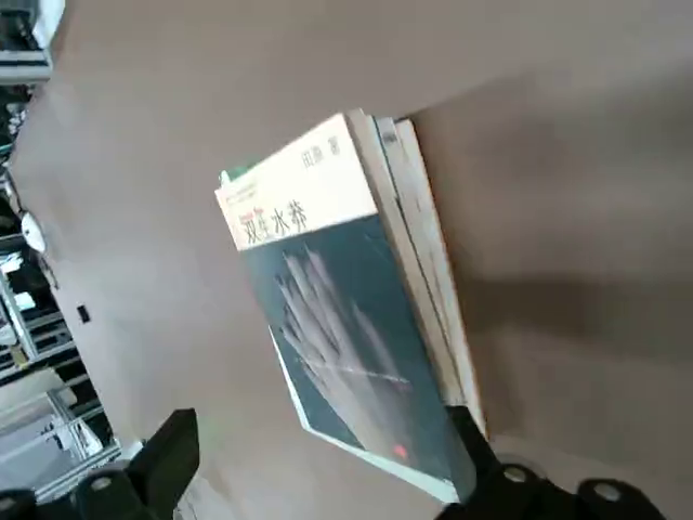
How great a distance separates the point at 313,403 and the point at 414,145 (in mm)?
212

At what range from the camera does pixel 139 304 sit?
81.1 cm

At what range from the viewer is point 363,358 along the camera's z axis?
10.10 inches

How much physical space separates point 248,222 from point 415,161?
0.431 ft

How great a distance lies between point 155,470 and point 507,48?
0.715 ft

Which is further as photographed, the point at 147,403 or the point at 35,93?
the point at 147,403

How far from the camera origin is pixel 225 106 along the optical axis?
15.02 inches

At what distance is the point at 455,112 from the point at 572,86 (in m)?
0.06

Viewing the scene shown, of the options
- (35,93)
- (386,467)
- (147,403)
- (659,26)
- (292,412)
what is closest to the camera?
(659,26)

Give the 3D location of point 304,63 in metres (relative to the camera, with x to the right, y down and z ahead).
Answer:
(-0.030, -0.139, 0.293)

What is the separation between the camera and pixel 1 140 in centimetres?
124.7

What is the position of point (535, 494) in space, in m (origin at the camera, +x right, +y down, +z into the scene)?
(0.041, 0.050, 0.090)

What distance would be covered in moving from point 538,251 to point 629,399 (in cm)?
8.5

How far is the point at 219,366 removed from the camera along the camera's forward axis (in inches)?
24.07

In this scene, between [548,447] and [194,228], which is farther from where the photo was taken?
[194,228]

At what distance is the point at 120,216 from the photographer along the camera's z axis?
2.340 feet

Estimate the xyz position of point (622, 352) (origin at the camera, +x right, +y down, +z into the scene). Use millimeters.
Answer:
(134, 44, 204)

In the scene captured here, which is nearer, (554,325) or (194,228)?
(554,325)

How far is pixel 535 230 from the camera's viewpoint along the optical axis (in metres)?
0.21

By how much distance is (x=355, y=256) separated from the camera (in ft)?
0.74

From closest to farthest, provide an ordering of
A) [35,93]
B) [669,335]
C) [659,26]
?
[659,26] < [669,335] < [35,93]

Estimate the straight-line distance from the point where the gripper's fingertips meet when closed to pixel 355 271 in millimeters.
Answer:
91

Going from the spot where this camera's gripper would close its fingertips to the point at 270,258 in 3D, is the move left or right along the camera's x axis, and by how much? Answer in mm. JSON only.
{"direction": "left", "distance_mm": 47}

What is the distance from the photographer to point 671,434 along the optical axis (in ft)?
0.65

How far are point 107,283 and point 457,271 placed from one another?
3.030 feet

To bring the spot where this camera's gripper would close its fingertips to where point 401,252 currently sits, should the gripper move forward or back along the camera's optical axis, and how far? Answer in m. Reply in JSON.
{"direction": "forward", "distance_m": 0.052}

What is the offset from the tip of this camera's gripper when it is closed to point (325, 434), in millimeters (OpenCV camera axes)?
(-10, 85, 182)
